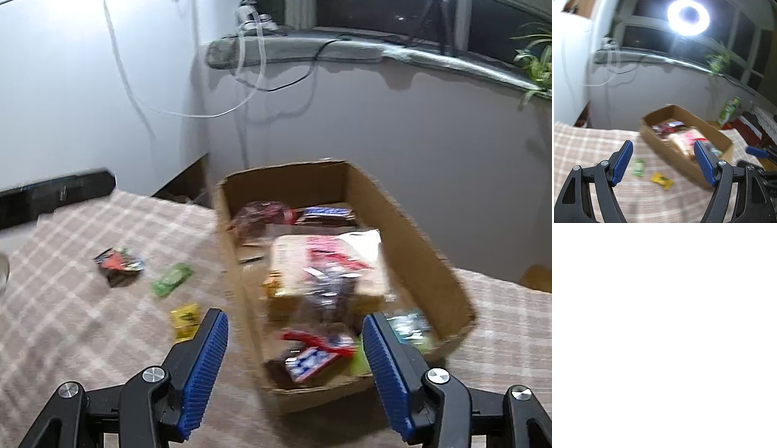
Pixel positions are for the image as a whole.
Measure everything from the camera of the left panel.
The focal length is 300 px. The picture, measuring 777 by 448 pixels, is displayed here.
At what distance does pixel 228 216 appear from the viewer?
1.157 ft

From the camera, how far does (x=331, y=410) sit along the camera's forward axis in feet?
0.625

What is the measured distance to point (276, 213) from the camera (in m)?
0.321

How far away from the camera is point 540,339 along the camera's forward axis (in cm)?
20.3

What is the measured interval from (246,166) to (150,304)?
0.594m

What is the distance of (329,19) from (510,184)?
1.088 m

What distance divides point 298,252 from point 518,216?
62.1 centimetres

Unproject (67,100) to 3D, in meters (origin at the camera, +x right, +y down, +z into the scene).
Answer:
(-0.367, -0.222, 0.405)

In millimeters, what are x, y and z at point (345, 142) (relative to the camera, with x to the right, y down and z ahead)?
(156, -188, 657)

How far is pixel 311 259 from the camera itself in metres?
0.257

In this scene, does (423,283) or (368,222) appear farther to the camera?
(368,222)

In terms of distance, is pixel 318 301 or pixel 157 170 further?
pixel 157 170

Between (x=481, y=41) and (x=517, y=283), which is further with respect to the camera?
(x=481, y=41)

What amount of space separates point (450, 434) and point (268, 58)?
0.704 metres

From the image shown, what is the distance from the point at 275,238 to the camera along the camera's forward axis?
28.3 centimetres

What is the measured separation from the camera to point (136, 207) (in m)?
0.410

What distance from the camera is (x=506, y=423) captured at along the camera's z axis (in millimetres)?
48
